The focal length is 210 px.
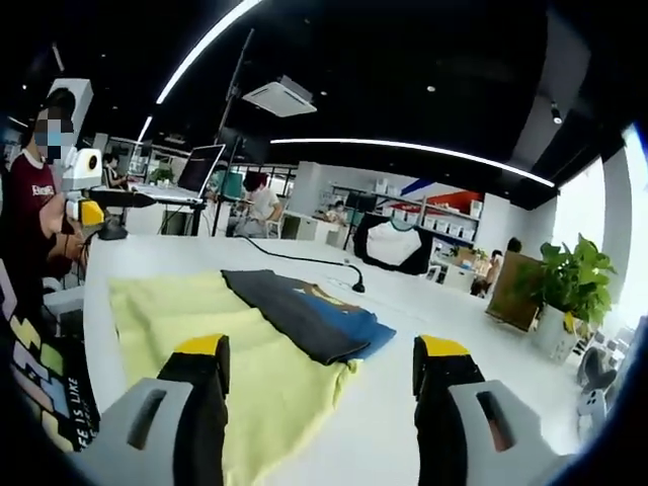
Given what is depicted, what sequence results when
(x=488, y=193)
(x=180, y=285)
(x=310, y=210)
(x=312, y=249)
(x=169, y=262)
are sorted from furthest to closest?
(x=310, y=210), (x=488, y=193), (x=312, y=249), (x=169, y=262), (x=180, y=285)

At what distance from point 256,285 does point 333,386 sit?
272 mm

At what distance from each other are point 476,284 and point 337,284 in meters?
2.701

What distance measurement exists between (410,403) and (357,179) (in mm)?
6116

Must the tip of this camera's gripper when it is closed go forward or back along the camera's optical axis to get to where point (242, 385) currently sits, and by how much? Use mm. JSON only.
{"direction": "forward", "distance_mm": 41}

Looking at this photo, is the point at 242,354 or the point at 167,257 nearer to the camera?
the point at 242,354

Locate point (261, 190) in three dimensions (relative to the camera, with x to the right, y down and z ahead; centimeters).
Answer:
(-74.5, -64.0, 253.2)

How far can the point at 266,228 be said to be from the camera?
99.98 inches

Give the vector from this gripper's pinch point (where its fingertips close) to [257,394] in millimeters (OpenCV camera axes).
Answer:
(-74, 94, 36)

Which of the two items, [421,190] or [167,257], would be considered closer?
[167,257]

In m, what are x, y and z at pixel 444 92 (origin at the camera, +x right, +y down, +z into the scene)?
(1.667, -2.026, 1.994)

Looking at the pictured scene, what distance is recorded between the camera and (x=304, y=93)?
8.941 feet

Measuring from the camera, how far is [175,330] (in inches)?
7.81

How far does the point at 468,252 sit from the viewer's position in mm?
2495

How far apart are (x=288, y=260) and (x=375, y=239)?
673 millimetres

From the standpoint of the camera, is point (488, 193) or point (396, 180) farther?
point (396, 180)

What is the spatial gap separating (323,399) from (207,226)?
234.2 cm

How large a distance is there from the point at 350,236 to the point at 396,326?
13.548ft

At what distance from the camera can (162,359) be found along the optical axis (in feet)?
0.471

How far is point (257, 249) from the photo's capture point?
29.20 inches

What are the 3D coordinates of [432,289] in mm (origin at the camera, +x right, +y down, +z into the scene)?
(480, 202, 820)

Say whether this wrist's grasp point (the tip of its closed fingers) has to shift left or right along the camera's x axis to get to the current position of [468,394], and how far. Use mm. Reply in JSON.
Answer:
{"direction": "right", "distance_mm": 39}

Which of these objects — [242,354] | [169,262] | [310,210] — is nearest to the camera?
[242,354]

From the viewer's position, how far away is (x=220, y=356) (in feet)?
0.271

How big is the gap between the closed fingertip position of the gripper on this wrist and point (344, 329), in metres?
0.224

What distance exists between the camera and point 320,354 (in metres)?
0.250

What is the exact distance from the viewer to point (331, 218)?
15.543 ft
